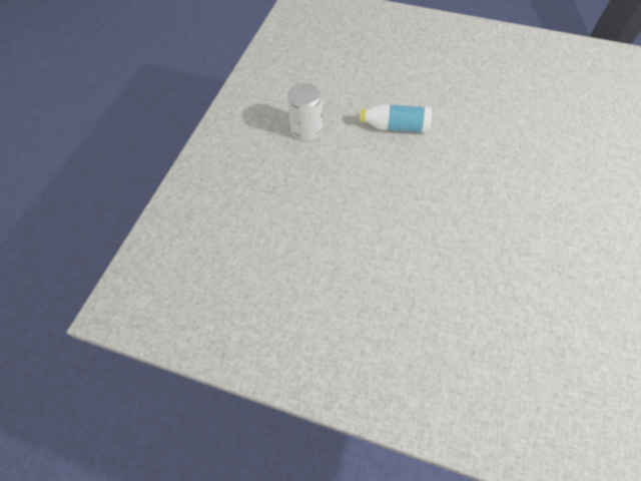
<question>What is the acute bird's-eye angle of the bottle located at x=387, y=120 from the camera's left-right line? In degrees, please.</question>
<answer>Around 6°</answer>
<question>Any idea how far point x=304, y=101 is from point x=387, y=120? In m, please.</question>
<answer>Around 0.20 metres</answer>
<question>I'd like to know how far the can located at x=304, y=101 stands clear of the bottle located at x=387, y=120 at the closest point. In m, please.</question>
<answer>Around 0.09 metres</answer>
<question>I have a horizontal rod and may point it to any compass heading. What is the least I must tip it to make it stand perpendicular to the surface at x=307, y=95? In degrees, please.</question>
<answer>Around 90°</answer>
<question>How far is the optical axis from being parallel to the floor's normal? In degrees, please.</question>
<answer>Around 30°</answer>
